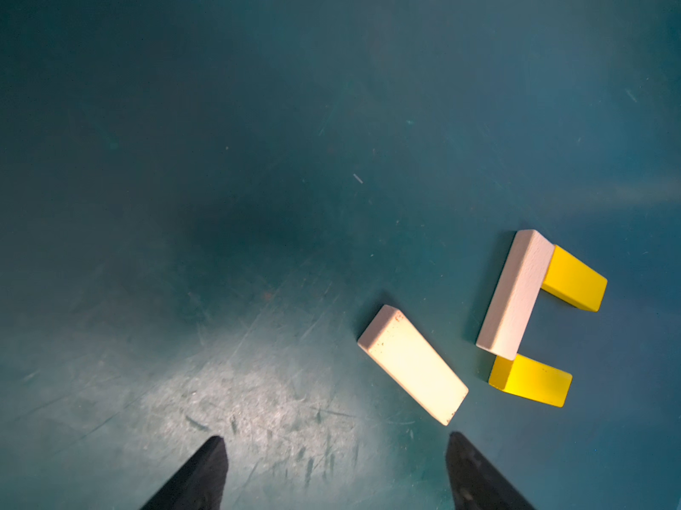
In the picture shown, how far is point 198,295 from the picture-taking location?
12.9cm

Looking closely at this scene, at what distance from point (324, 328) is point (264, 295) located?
3.8 cm

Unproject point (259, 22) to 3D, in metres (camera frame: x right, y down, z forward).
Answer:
(-0.035, -0.096, 0.126)

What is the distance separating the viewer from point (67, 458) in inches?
4.56

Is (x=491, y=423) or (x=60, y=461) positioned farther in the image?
(x=491, y=423)

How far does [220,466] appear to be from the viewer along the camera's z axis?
8.5cm

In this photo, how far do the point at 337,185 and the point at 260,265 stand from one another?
0.181ft

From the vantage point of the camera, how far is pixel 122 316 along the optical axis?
11.8 centimetres

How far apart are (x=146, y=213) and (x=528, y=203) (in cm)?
24.2

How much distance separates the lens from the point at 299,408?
157 millimetres

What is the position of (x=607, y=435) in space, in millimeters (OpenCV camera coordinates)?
(302, 191, 322)

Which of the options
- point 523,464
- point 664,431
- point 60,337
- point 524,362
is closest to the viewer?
point 60,337

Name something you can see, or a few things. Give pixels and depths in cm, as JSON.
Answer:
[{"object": "tan bar", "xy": [513, 294], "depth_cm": 20.1}, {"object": "loose tan block", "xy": [413, 364], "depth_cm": 17.2}]

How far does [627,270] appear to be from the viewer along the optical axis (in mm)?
293

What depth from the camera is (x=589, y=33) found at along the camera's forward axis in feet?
0.72

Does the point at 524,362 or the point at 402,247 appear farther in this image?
the point at 524,362

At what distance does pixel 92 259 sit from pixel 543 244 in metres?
0.26

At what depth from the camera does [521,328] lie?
20.6 cm
